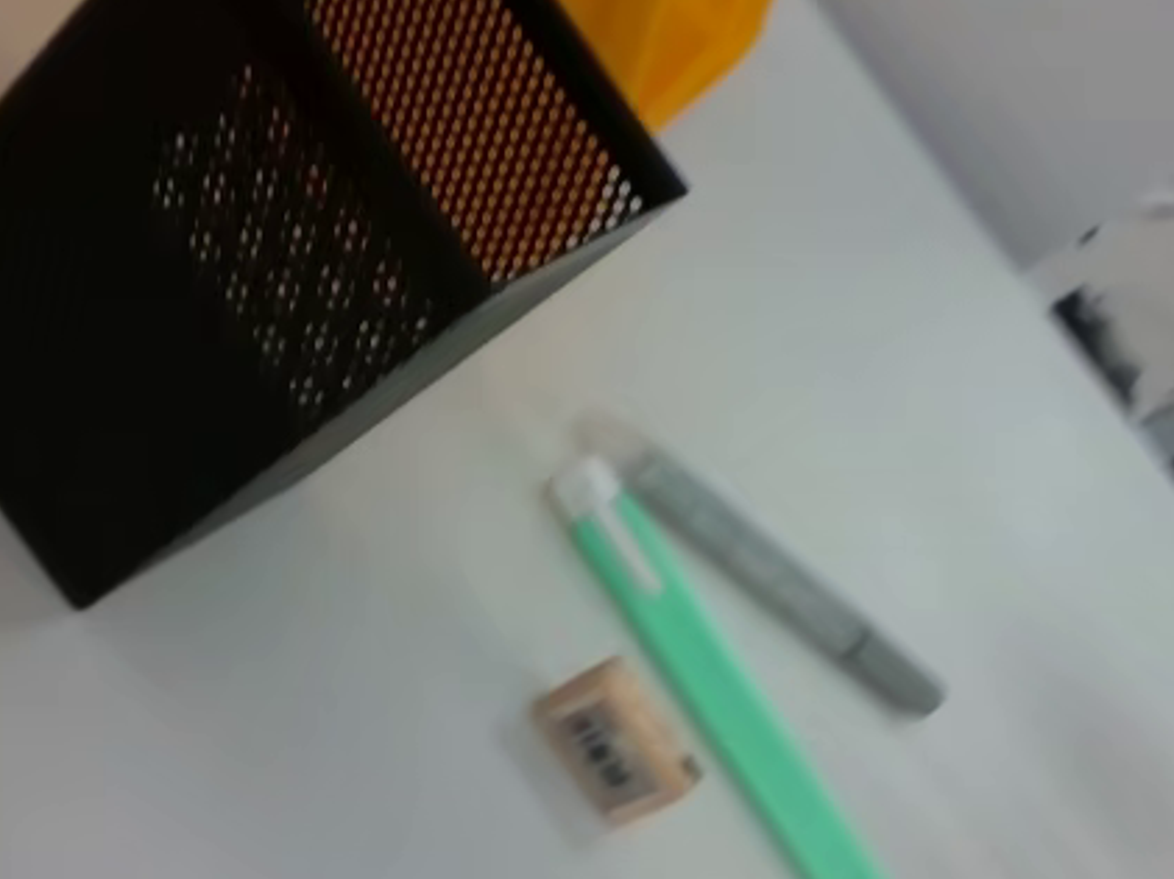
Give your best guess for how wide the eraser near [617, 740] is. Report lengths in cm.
It measures about 2.5 cm.
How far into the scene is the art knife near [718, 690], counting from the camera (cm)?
Roughly 40.2 cm.
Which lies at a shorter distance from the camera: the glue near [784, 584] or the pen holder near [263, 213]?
The pen holder.
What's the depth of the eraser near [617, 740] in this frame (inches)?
14.1 in or so.
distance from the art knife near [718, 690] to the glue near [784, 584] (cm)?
About 5.4 cm.
